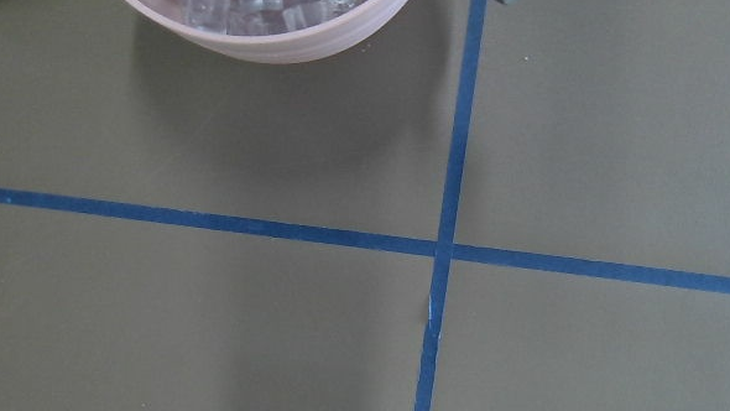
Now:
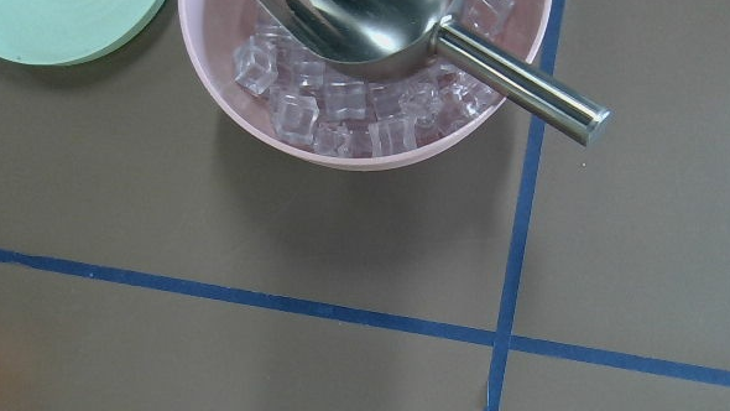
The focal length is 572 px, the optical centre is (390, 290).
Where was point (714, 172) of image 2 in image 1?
[664, 61]
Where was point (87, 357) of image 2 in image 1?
[9, 287]
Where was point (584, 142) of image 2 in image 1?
[503, 1]
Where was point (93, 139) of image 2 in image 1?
[3, 55]
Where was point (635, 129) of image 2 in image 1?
[579, 18]
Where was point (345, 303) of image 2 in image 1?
[278, 218]
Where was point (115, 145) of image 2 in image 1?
[27, 60]
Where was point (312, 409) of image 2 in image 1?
[247, 330]
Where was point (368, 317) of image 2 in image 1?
[302, 232]
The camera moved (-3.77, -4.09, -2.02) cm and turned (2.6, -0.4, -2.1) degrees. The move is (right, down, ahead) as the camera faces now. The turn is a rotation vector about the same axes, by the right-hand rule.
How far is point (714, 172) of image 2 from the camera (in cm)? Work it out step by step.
Same point in image 1: (664, 61)
Lens distortion: small
Corrected for the turn = (664, 61) rotated by (-2.6, 0.4, 2.1) degrees = (672, 100)
Disparity in y = 100 − 172 = -72 px
Pixels from centre = 100 − 290 = -190 px
Depth = (focal length × move down − pixels from centre × move ahead) ÷ disparity = (572 × (-4.09) − (-190) × (-2.02)) ÷ (-72) = (-2339.48 − 383.8) ÷ (-72) = -2723.28 ÷ (-72) = 37.8 cm
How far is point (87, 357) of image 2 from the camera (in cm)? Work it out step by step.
Same point in image 1: (9, 287)
Lens distortion: small
Corrected for the turn = (9, 287) rotated by (-2.6, 0.4, 2.1) degrees = (15, 299)
Disparity in x = 15 − 87 = -72 px
Pixels from centre = 15 − 390 = -375 px
Depth = (focal length × move right − pixels from centre × move ahead) ÷ disparity = (572 × (-3.77) − (-375) × (-2.02)) ÷ (-72) = (-2156.44 − 757.5) ÷ (-72) = -2913.94 ÷ (-72) = 40.5 cm
